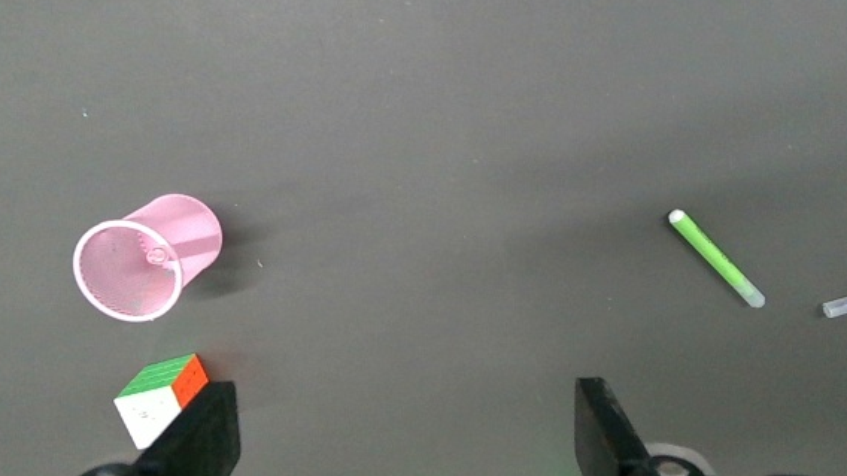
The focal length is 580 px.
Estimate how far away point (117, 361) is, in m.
0.600
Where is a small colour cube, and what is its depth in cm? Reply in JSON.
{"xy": [166, 385], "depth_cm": 54.0}
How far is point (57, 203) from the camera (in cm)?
55.4
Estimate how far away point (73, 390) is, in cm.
61.0
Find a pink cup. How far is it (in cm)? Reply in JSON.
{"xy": [133, 264], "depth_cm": 53.7}
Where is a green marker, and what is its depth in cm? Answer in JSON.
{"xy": [683, 224], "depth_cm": 53.6}
